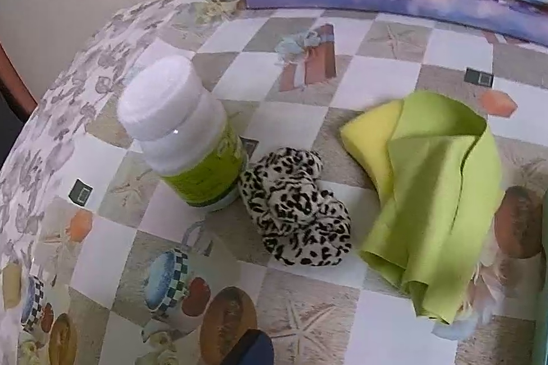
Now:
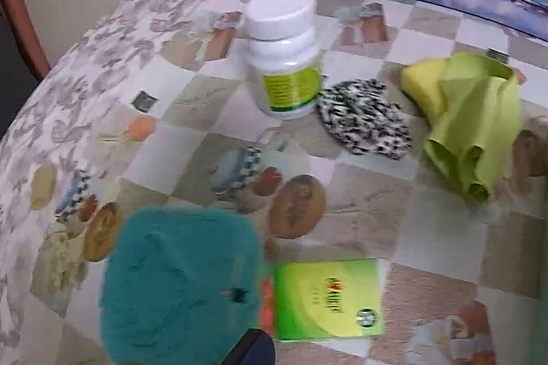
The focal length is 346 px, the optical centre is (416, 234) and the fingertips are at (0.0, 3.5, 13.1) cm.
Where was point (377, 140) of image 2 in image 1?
[301, 248]
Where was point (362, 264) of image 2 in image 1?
out of view
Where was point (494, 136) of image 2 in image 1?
[453, 233]
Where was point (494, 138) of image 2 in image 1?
[454, 237]
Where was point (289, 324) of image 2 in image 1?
out of view
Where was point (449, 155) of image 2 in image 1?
[393, 266]
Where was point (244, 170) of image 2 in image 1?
[172, 282]
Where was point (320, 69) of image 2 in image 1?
[237, 143]
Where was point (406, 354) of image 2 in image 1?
out of view
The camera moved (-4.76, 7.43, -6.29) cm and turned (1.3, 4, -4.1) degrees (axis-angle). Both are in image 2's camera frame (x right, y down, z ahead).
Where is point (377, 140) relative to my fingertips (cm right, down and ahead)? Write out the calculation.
Same point in image 1: (301, 248)
Lens distortion: small
With the camera's turn undone = (301, 248) rotated by (-1.3, -4, 4.1) degrees = (272, 247)
Parallax in y = 247 - 140 = 107 px
Pixels from centre = 247 - 234 = 13 px
Depth = (focal length * move down - pixels from centre * move ahead) / parallax = (346 * 7.43 - 13 * (-6.29)) / 107 = (2570.78 - (-81.77)) / 107 = 2652.55 / 107 = 24.8 cm
Right of the camera ≈ -2.9 cm
Down from the camera ≈ -7.0 cm
Offset = (right, down, depth) - fingertips = (-2.9, -7.0, 24.8) - (0.0, 3.5, 13.1) = (-2.9, -10.5, 11.7) cm
Between the fingers? no
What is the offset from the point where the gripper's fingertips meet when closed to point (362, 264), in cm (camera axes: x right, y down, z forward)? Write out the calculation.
Same point in image 1: out of view, so can't triangulate
Estimated depth ≈ 20.6 cm
Right of the camera = (x - centre x) * depth / focal length = (362 - 416) * 20.6 / 346 = -3.2 cm
Down from the camera = (y - centre y) * depth / focal length = (264 - 234) * 20.6 / 346 = 1.8 cm
Offset = (right, down, depth) - fingertips = (-3.2, 1.8, 20.6) - (0.0, 3.5, 13.1) = (-3.2, -1.7, 7.5) cm
Between the fingers? no
